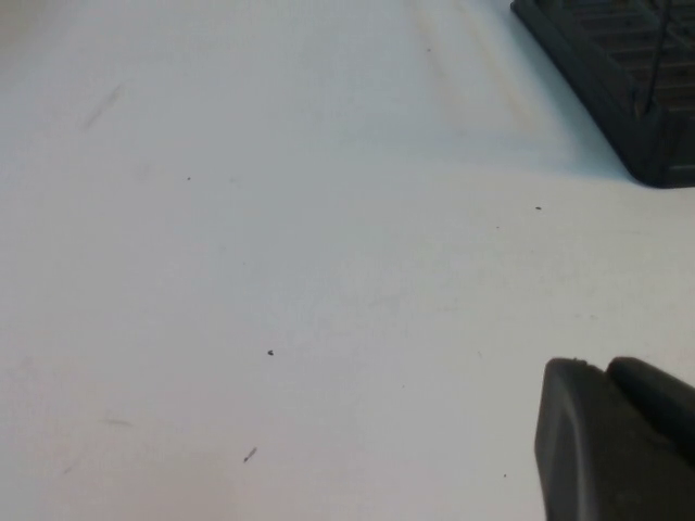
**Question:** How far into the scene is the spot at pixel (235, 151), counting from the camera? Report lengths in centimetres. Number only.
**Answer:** 43.0

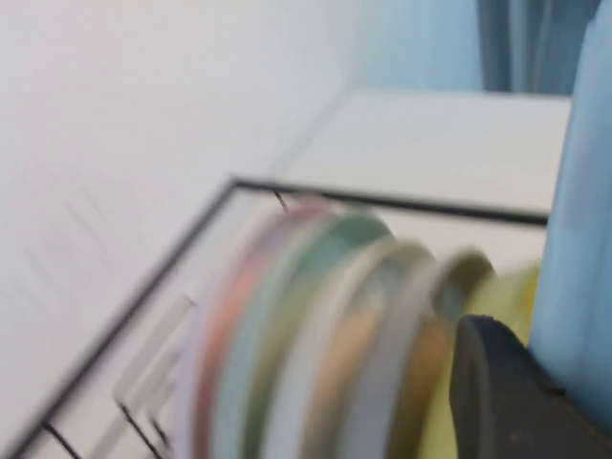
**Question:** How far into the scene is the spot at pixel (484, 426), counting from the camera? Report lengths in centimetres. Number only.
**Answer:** 7.0

